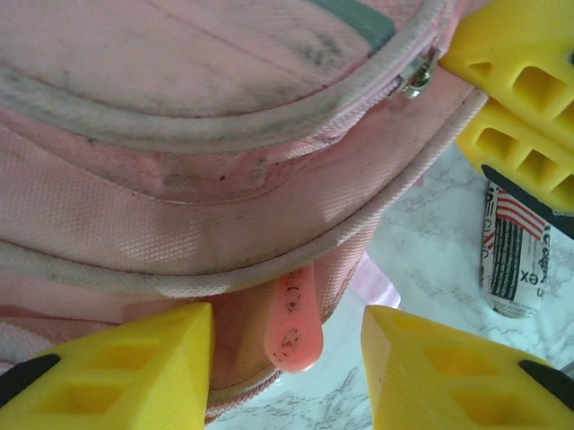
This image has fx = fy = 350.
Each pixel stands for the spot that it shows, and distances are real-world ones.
Going straight from point (x=329, y=17) to point (x=223, y=318) covers 7.8cm.
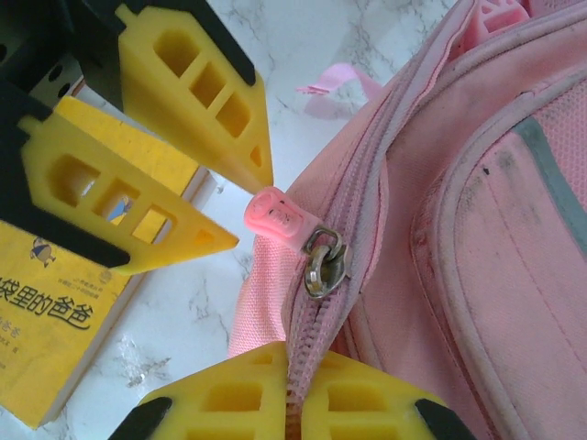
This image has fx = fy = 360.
Going straight from point (x=40, y=54) to point (x=54, y=291) covers 21.1cm.
